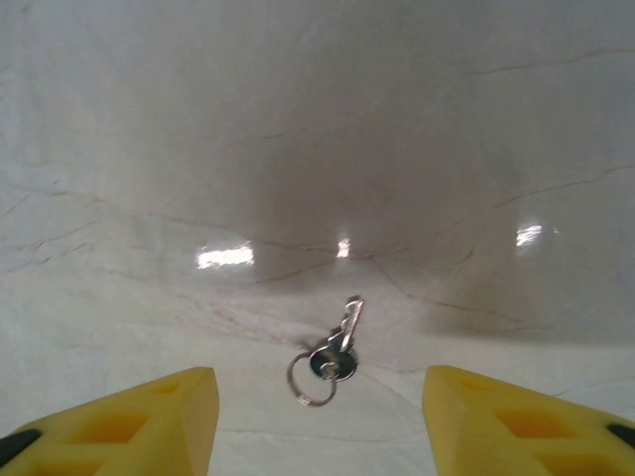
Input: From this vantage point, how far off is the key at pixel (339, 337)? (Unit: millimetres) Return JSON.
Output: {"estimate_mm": 113}
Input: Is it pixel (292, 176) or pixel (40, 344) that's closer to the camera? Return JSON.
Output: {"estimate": "pixel (292, 176)"}
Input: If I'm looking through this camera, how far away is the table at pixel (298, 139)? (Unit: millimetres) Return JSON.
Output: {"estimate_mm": 90}
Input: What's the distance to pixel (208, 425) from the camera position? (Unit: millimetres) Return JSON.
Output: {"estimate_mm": 86}
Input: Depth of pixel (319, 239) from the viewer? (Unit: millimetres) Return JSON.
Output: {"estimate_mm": 101}
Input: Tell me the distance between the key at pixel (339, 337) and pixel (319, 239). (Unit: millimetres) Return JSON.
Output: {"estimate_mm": 32}
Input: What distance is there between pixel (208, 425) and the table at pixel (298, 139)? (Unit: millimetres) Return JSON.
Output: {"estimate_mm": 68}
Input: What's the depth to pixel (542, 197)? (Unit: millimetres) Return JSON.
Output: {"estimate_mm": 85}
